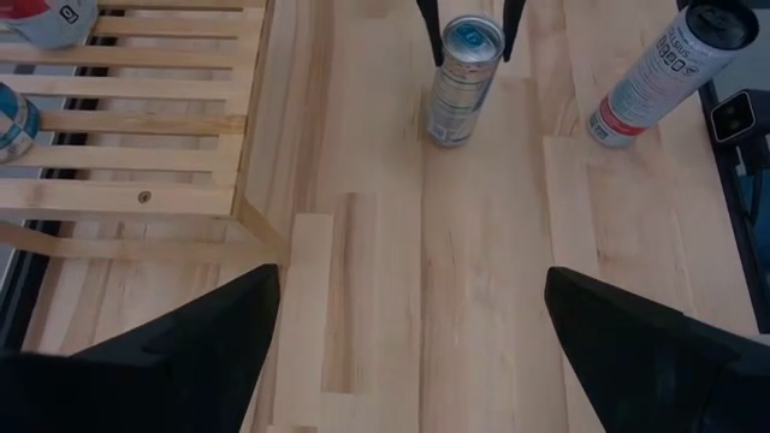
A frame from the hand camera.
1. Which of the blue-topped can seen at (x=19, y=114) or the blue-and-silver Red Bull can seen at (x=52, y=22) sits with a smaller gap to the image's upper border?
The blue-and-silver Red Bull can
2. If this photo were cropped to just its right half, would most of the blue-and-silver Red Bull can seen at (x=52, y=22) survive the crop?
No
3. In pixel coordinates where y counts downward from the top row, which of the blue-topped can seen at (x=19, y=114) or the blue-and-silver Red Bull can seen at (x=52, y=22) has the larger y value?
The blue-topped can
